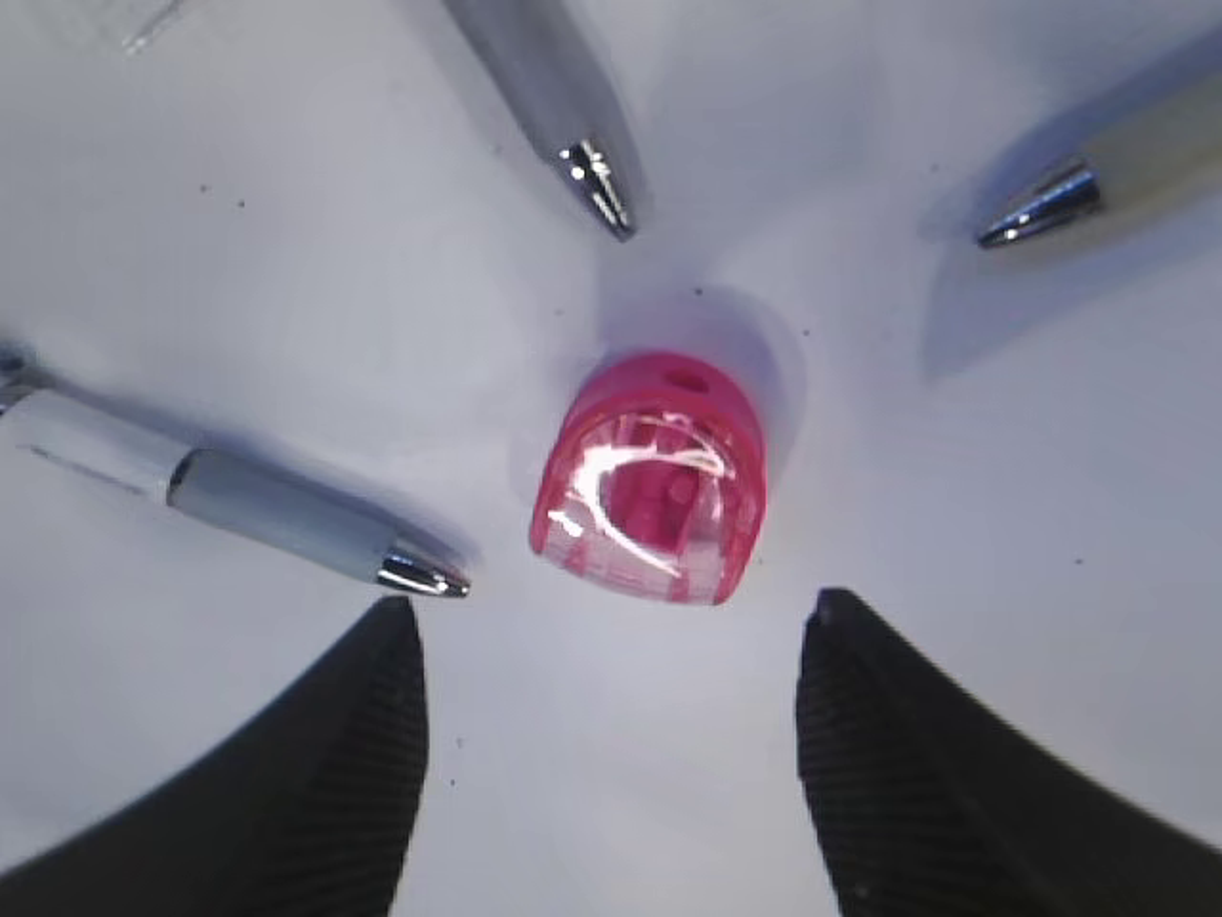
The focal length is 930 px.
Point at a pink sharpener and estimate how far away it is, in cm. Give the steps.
Pixel: (652, 501)
Endpoints: (621, 592), (698, 361)
Apparent span = sqrt((698 - 621)**2 + (592 - 361)**2) = 243 px
Actual span ~ 4.0 cm
Depth = focal length * actual span / apparent span = 930 * 4.0 / 243 = 15.3 cm
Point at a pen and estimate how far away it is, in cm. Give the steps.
Pixel: (1135, 161)
Endpoints: (1091, 140), (1124, 207)
Apparent span = sqrt((1124 - 1091)**2 + (207 - 140)**2) = 75 px
Actual span ~ 1.0 cm
Depth = focal length * actual span / apparent span = 930 * 1.0 / 75 = 12.4 cm
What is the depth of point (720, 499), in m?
0.15
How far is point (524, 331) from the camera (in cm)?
15.9
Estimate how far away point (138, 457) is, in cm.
16.8
